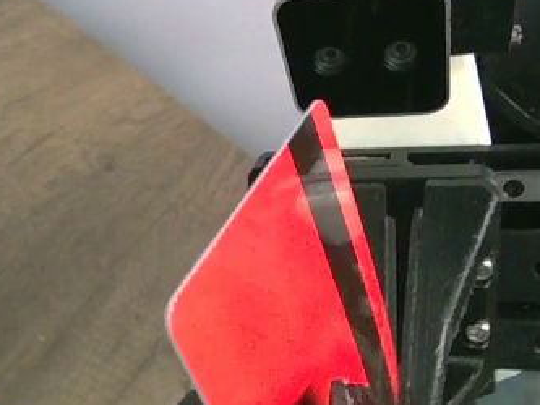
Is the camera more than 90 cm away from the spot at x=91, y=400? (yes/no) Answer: no
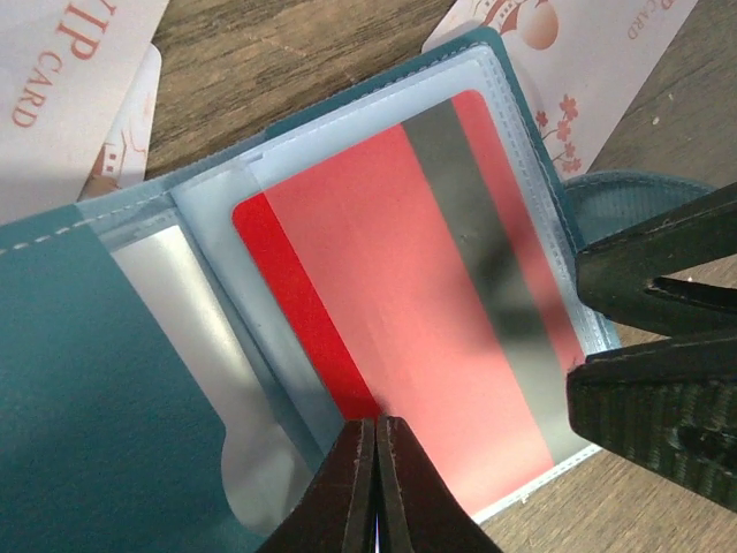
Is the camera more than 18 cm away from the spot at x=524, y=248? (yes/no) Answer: no
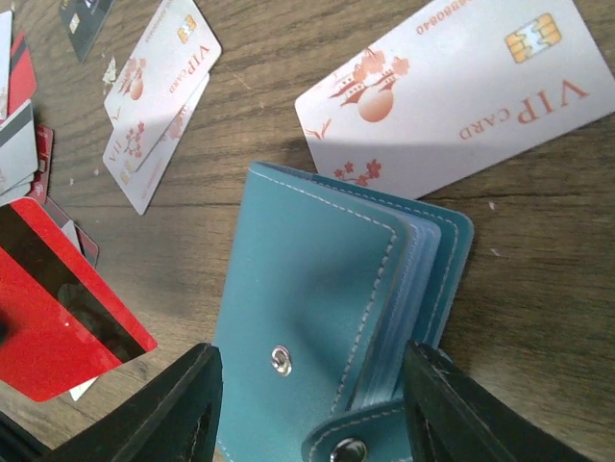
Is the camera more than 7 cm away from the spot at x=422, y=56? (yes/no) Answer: yes
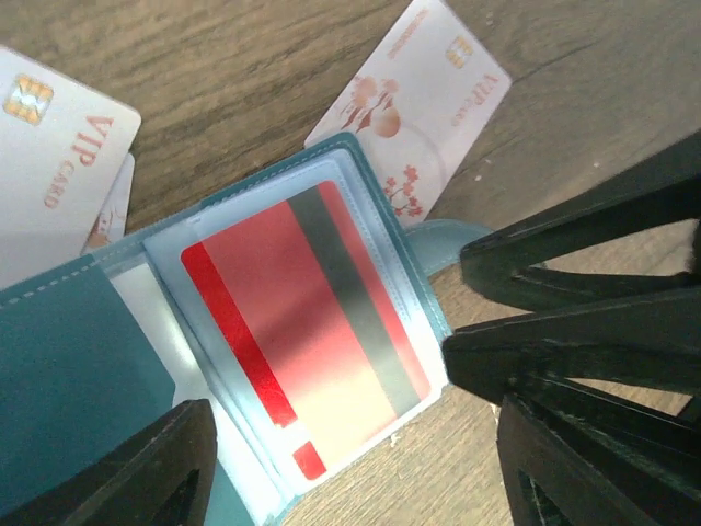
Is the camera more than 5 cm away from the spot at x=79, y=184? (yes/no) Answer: yes
